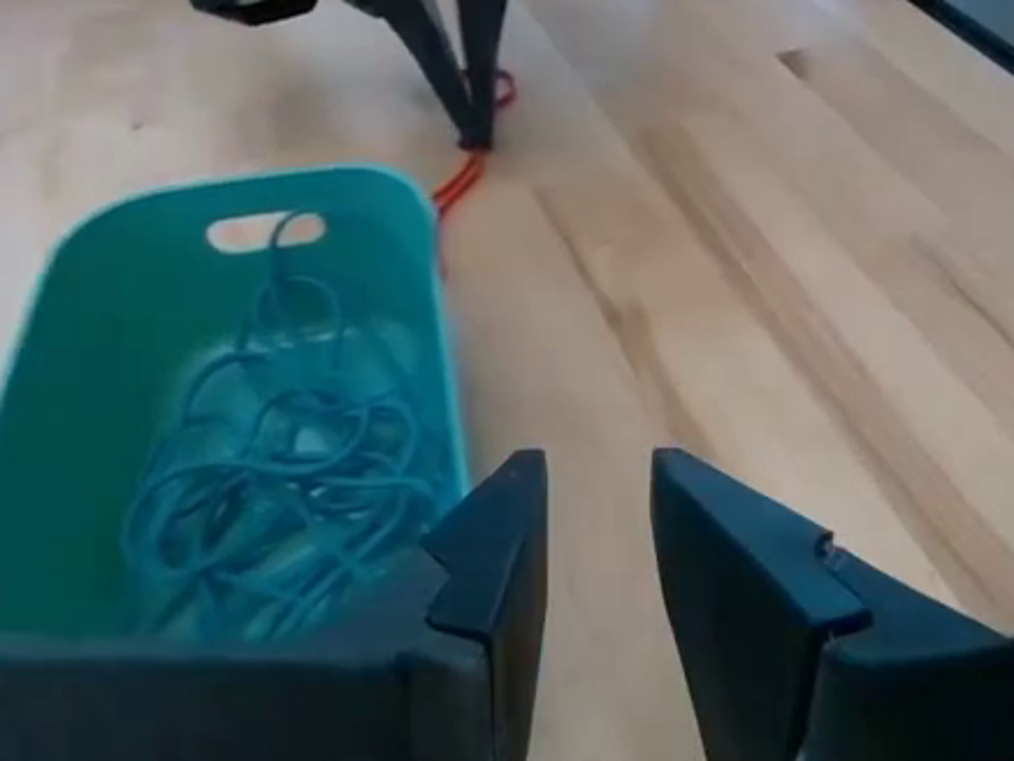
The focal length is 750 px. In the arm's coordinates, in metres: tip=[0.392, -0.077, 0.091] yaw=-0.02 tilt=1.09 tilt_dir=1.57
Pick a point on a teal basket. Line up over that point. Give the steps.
Teal basket: pixel (147, 291)
Spot straight below the gripper: (592, 709)
Gap right in the image: about -0.129 m
Gap up in the image: about 0.109 m
Image right, in the arm's axes = (cos(yaw), sin(yaw)) = (cos(-0.02), sin(-0.02)) = (1.000, -0.020)
Image up, in the arm's axes = (-sin(yaw), cos(yaw)) = (0.020, 1.000)
Move = gap right * image right + gap up * image up = -0.129 * (1.000, -0.020) + 0.109 * (0.020, 1.000) = (-0.127, 0.112) m
Target = tip + move = (0.392, -0.077) + (-0.127, 0.112) = (0.265, 0.035) m
Length of the move = sqrt((-0.127)^2 + 0.112^2) = 0.169 m
Lined up before moving (within 0.02 m)? 0.169 >= 0.02, so no
